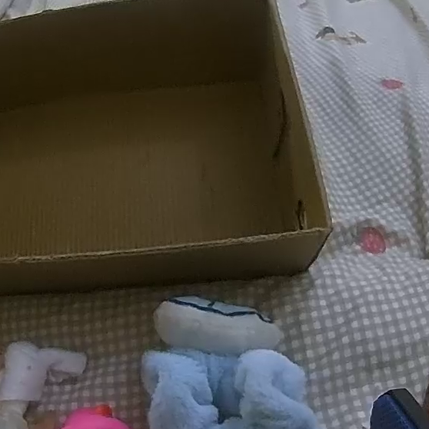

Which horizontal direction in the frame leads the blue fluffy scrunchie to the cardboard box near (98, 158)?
Left
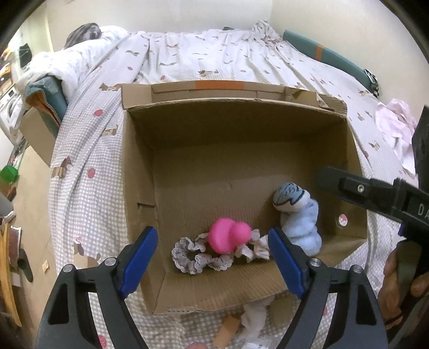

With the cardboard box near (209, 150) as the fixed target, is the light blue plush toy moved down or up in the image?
Up
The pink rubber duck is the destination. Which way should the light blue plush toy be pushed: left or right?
Left
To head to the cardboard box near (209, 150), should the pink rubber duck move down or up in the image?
Up
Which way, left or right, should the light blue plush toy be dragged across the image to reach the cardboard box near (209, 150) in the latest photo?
Left
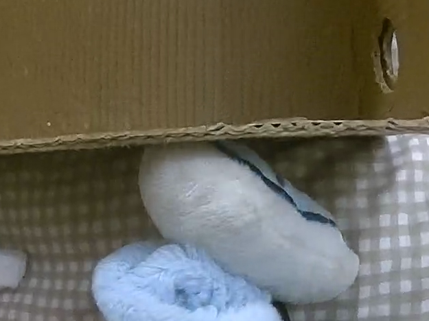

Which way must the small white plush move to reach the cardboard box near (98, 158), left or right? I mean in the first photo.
Left
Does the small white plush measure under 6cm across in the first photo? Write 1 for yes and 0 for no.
1
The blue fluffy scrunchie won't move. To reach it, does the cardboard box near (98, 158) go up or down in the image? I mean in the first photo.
Down
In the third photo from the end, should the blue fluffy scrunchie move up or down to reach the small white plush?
Up
